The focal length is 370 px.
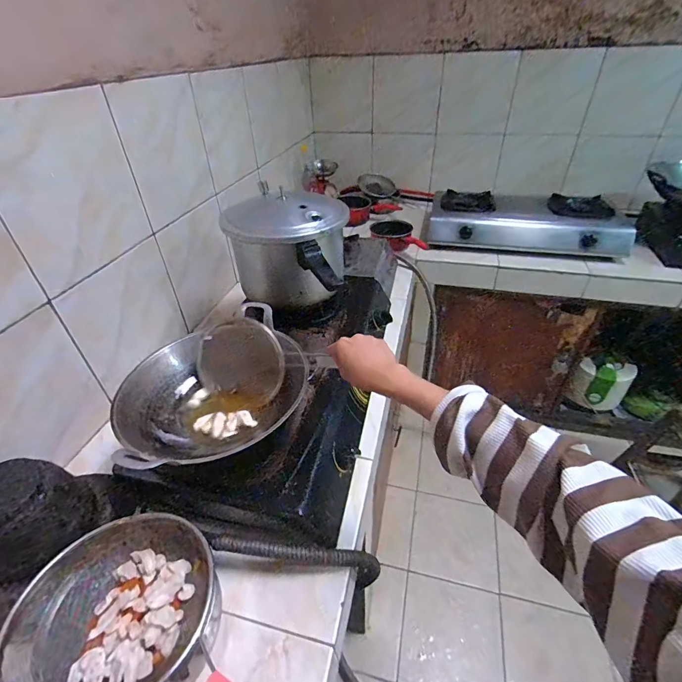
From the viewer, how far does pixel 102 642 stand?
1.454 ft

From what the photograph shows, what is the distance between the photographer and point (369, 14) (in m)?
1.45

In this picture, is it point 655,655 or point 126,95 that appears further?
point 126,95

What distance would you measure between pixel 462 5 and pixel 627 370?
1502 millimetres

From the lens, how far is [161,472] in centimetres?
57.5

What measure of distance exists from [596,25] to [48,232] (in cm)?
175.9

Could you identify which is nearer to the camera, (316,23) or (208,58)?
(208,58)

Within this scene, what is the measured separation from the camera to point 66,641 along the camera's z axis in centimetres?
44.2

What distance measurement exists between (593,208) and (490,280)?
1.492 feet

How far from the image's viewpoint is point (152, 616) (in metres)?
0.46

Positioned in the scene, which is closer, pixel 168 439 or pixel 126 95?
pixel 168 439

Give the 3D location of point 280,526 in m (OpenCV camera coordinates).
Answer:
(-0.093, 0.284, 0.569)

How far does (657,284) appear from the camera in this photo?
119.3 cm

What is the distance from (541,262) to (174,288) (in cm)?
117.5

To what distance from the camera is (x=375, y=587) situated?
1169 millimetres

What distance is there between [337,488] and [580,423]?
57.47 inches

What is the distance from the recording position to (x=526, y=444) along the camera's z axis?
0.34 m

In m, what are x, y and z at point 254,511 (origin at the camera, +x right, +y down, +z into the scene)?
(-0.135, 0.265, 0.576)

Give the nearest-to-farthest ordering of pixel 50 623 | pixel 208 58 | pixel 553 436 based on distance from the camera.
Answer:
pixel 553 436
pixel 50 623
pixel 208 58

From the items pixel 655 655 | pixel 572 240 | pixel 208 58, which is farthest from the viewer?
pixel 572 240

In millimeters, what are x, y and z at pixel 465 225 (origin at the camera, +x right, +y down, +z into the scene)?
(448, -416, 1338)

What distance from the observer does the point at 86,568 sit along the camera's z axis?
0.51 metres

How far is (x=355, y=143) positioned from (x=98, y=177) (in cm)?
135.6
